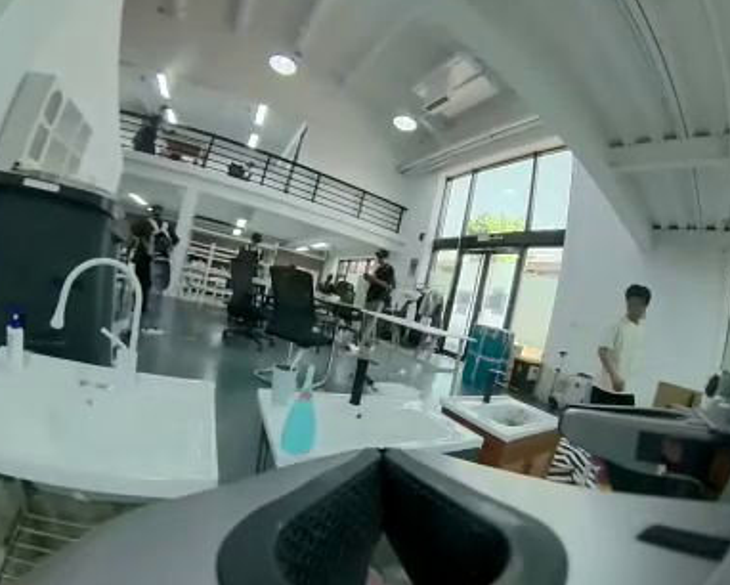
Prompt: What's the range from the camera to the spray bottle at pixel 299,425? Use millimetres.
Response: 604 millimetres

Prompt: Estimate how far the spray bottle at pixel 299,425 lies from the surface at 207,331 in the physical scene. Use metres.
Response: 3.130 metres

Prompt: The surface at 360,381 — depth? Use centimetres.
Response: 97.7 centimetres

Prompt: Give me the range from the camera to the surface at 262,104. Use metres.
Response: 5.129 metres

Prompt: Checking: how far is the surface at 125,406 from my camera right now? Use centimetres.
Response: 51.8 centimetres

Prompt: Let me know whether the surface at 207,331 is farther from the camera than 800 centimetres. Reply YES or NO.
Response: NO

